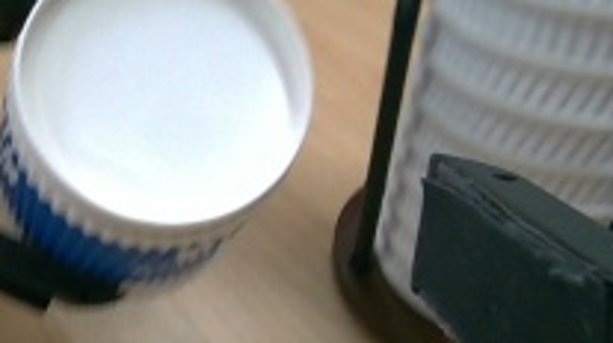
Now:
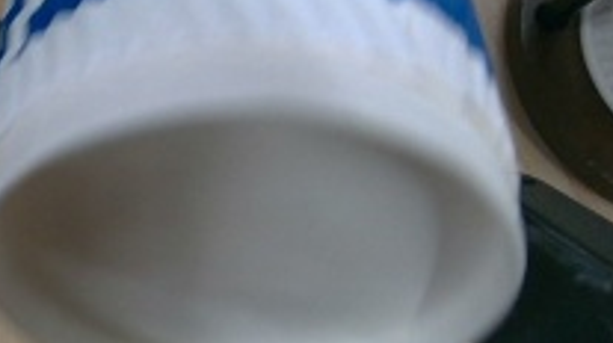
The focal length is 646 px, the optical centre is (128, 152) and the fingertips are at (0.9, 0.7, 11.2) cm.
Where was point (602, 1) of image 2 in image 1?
[381, 241]
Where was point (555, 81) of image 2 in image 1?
[379, 304]
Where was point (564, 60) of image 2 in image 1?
[380, 290]
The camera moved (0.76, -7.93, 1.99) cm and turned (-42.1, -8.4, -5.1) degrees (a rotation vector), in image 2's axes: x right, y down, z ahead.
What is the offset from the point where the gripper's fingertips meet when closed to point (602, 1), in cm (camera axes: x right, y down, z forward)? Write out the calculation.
Match in image 1: (381, 241)
Lens distortion: small
Without the rotation = (381, 241) rotated by (42.1, 8.4, 5.1) degrees = (577, -265)
Shift in y = -265 - 1 = -266 px
Pixels from centre = -265 - 152 = -417 px
Depth = (focal length * move down - pixels from centre * move ahead) / shift = (646 * (-7.93) - (-417) * 1.99) / (-266) = (-5122.78 - (-829.83)) / (-266) = -4292.95 / (-266) = 16.1 cm
Right of the camera = (x - centre x) * depth / focal length = (602 - 128) * 16.1 / 646 = 11.8 cm
Down from the camera = (y - centre y) * depth / focal length = (1 - 152) * 16.1 / 646 = -3.8 cm
Offset = (right, down, depth) - fingertips = (11.8, -3.8, 16.1) - (0.9, 0.7, 11.2) = (10.9, -4.5, 4.9) cm
Between the fingers? no
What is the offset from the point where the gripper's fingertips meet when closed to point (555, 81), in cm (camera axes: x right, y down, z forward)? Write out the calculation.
Match in image 1: (379, 304)
Lens distortion: small
Without the rotation = (379, 304) rotated by (42.1, 8.4, 5.1) degrees = (538, -179)
Shift in y = -179 - 81 = -260 px
Pixels from centre = -179 - 152 = -331 px
Depth = (focal length * move down - pixels from centre * move ahead) / shift = (646 * (-7.93) - (-331) * 1.99) / (-260) = (-5122.78 - (-658.69)) / (-260) = -4464.09 / (-260) = 17.2 cm
Right of the camera = (x - centre x) * depth / focal length = (555 - 128) * 17.2 / 646 = 11.4 cm
Down from the camera = (y - centre y) * depth / focal length = (81 - 152) * 17.2 / 646 = -1.9 cm
Offset = (right, down, depth) - fingertips = (11.4, -1.9, 17.2) - (0.9, 0.7, 11.2) = (10.5, -2.6, 6.0) cm
Between the fingers? no
